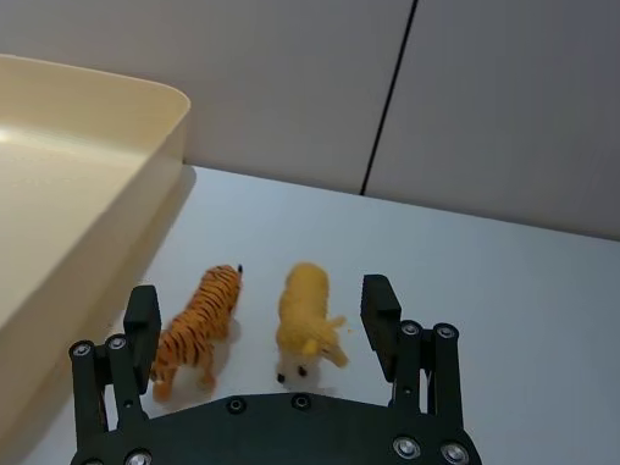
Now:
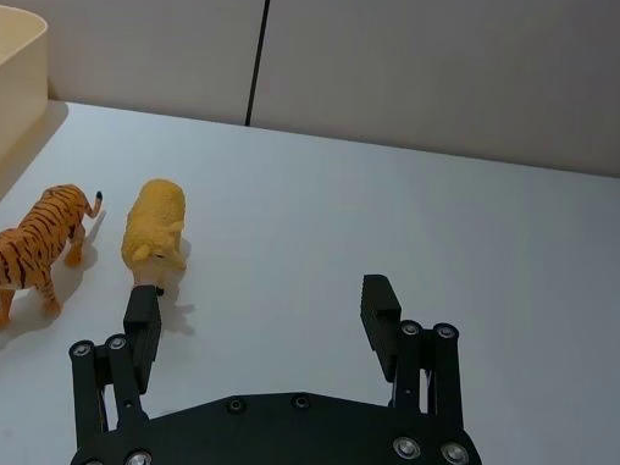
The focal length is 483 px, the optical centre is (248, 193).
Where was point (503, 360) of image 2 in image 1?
out of view
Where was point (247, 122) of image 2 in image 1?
[362, 191]
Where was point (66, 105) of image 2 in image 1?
[193, 169]
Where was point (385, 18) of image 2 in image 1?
[514, 98]
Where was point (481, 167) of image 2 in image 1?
[613, 248]
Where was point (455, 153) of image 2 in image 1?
[581, 229]
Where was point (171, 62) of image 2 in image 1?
[295, 133]
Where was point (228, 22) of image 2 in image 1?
[355, 99]
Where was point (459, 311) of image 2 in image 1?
[610, 417]
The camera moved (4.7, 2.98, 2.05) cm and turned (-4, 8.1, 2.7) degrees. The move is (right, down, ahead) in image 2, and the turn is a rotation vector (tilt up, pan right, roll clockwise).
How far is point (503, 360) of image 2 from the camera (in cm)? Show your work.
Same point in image 1: out of view, so can't triangulate
Estimated depth ≈ 27.7 cm
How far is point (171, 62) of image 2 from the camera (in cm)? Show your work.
Same point in image 1: (295, 133)
Lens distortion: small
With the camera's turn undone = (295, 133) rotated by (4, -8.1, -2.7) degrees = (223, 98)
Parallax in x = 223 - 171 = 52 px
Pixels from centre = 223 - 248 = -25 px
Depth = (focal length * move right - pixels from centre * move ahead) / parallax = (483 * 4.7 - (-25) * 2.05) / 52 = (2270.1 - (-51.25)) / 52 = 2321.35 / 52 = 44.6 cm
